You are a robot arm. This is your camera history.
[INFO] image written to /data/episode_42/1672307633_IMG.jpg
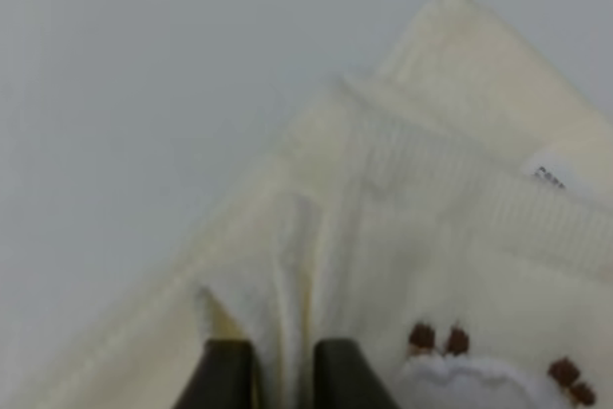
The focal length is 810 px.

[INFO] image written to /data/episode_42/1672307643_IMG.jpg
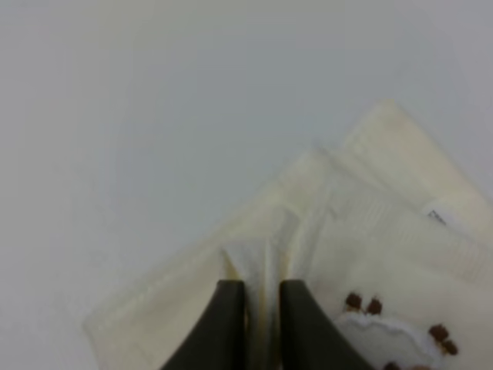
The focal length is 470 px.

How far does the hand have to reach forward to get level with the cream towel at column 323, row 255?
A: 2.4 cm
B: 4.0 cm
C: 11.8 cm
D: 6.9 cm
B
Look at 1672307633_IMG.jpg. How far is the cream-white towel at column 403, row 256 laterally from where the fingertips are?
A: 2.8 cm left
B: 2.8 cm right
B
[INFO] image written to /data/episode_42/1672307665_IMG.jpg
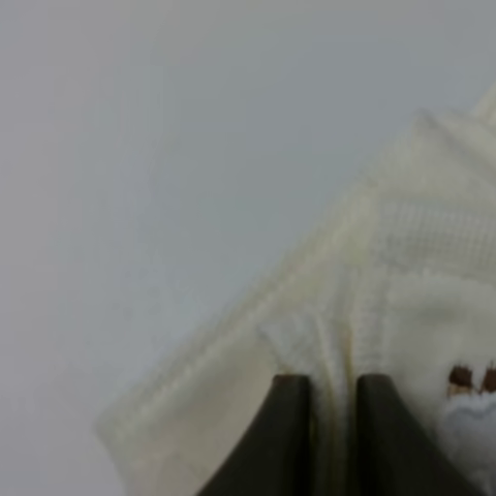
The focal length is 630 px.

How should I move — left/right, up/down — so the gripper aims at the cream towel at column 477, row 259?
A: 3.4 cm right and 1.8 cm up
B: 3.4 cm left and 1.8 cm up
A
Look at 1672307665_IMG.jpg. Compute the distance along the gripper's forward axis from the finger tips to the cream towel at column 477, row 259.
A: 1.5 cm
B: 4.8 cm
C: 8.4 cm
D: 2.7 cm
D
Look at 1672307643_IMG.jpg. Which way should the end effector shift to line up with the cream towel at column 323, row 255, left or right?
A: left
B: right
B
